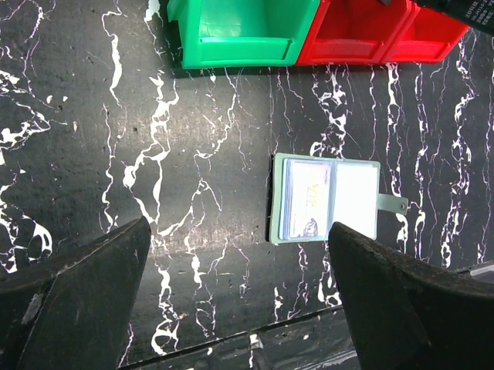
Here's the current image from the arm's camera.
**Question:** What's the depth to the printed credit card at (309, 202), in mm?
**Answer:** Roughly 354 millimeters

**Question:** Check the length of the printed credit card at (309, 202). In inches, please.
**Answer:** Roughly 3.5 inches

